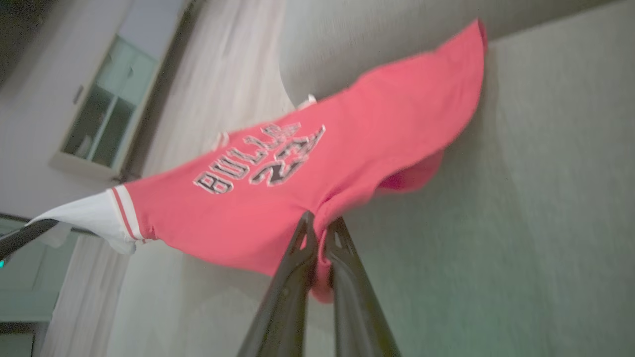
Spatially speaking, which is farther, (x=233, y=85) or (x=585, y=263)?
(x=233, y=85)

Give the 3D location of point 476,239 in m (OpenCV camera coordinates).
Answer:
(0.107, 0.028, 0.161)

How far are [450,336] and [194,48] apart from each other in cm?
264.9

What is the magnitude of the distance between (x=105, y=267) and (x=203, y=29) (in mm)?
2096

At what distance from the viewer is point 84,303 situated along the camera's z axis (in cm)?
169.7

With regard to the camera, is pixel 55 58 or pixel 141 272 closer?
pixel 141 272

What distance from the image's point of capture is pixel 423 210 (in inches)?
7.38

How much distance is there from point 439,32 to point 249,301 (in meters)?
0.42

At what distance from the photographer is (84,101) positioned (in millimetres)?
1666

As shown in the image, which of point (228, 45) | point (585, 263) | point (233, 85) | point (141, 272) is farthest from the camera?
point (228, 45)

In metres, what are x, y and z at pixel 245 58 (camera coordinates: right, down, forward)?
(-0.412, -0.804, 1.392)

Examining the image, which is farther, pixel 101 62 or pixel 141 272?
pixel 101 62

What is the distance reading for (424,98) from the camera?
0.678ft

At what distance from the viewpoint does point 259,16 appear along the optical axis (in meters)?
1.47

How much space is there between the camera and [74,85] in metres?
1.77

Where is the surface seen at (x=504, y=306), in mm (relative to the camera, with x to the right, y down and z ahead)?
(112, 65, 142)

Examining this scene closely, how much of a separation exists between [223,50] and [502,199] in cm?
194.8

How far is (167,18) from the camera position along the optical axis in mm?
2083

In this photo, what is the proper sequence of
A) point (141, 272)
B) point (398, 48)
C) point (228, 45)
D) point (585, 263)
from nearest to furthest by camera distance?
point (585, 263) → point (398, 48) → point (141, 272) → point (228, 45)

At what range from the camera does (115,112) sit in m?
1.82

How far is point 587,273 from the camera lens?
0.13m

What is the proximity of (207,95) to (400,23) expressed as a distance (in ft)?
5.04
